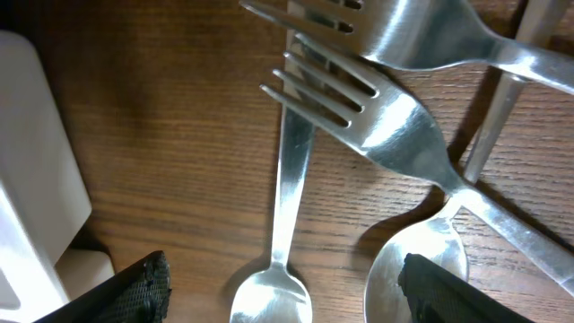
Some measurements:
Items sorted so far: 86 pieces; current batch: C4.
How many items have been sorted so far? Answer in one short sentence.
So far, 86 pieces have been sorted.
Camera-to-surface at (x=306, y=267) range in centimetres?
Approx. 14 cm.
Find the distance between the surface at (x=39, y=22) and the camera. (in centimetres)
Approx. 11 cm.
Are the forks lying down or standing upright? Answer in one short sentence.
The forks are lying down.
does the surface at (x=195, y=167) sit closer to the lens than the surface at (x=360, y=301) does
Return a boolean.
True
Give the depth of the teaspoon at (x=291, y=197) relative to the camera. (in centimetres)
Approx. 12 cm.
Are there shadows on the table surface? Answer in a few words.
Yes, there are shadows.
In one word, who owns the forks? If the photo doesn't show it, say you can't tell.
I can't tell who owns the forks from the photo.
